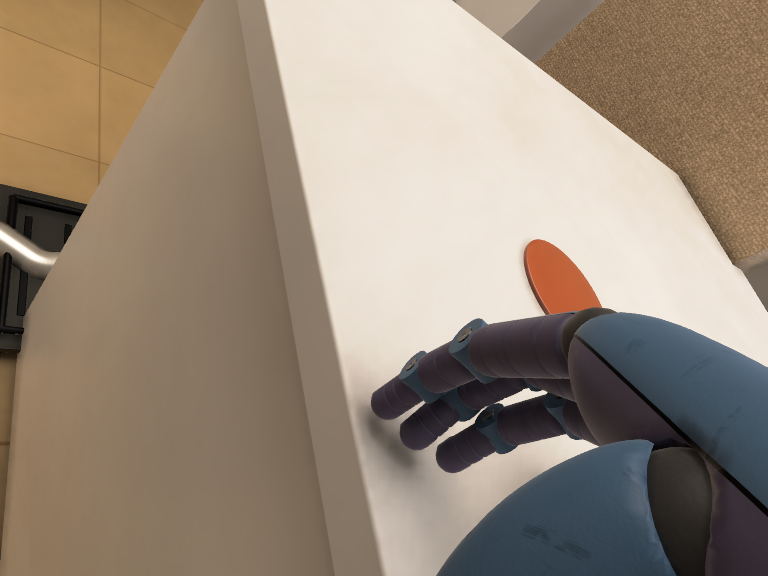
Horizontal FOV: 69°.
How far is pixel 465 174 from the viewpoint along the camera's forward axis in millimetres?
416

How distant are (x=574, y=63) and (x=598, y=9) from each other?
0.410 feet

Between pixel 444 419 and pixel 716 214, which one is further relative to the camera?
pixel 716 214

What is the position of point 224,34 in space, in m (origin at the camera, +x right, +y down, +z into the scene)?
(-0.133, -0.212, 0.465)

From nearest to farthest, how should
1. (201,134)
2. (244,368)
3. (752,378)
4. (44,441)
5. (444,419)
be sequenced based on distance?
1. (752,378)
2. (444,419)
3. (244,368)
4. (201,134)
5. (44,441)

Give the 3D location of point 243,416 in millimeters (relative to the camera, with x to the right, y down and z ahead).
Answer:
(-87, 79, 344)

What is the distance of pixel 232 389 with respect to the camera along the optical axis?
359 mm

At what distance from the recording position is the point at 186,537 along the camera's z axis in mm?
373

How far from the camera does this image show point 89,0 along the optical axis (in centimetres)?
140.1

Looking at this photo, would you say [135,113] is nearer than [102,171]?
No

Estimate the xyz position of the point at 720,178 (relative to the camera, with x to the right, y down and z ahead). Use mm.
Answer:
(618, -201, 1021)

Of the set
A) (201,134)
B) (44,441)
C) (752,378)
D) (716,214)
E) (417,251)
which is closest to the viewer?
(752,378)

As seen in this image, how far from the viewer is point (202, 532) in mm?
358

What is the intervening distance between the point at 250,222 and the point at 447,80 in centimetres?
23.2

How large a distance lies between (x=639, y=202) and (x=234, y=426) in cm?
62.4

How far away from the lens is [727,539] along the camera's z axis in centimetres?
6.7

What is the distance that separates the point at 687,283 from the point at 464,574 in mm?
716

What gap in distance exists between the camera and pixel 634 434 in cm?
9.2

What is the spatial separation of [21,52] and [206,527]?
1247 millimetres

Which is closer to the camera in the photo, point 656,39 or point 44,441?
point 44,441

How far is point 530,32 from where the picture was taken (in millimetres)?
1368

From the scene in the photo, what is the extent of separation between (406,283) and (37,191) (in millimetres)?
1025

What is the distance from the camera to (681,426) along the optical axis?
3.29 inches
